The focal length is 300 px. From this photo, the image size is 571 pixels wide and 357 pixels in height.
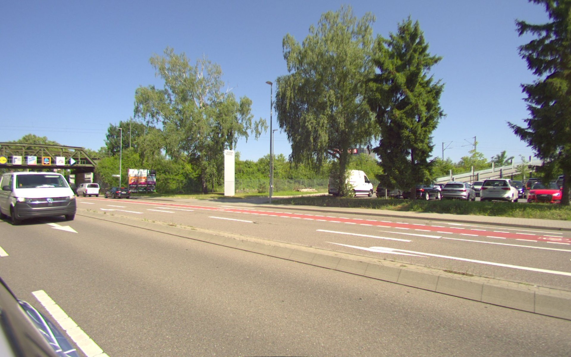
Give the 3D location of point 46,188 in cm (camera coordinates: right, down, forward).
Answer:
(-970, 45, 1229)

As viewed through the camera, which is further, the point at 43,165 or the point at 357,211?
the point at 43,165

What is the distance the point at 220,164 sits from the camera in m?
38.9

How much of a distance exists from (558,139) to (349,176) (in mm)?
13146

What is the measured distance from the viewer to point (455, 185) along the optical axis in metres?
21.0

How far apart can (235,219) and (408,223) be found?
291 inches

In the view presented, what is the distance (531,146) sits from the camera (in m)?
16.2

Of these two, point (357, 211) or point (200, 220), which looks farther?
point (357, 211)

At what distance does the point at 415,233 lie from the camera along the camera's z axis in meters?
9.56

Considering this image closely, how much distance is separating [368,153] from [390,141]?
160 centimetres

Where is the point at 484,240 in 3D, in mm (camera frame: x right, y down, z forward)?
(5663, 1708, 8262)

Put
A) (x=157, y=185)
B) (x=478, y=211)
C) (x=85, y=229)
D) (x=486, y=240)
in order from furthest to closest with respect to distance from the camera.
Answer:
(x=157, y=185) > (x=478, y=211) > (x=85, y=229) > (x=486, y=240)

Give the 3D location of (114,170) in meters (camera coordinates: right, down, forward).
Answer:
(-29.46, -1.31, 52.57)

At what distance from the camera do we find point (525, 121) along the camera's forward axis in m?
16.7

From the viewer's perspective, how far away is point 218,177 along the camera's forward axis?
38.2 metres

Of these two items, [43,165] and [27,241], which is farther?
[43,165]

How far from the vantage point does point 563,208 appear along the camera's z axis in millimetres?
14539

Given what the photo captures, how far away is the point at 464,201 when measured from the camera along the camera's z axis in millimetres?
18476

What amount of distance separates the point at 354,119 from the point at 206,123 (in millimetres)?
19873

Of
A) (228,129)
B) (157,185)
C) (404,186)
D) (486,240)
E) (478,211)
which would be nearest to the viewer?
(486,240)

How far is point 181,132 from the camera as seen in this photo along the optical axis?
1390 inches

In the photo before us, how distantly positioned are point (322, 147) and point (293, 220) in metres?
9.70

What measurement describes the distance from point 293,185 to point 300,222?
43.8 metres
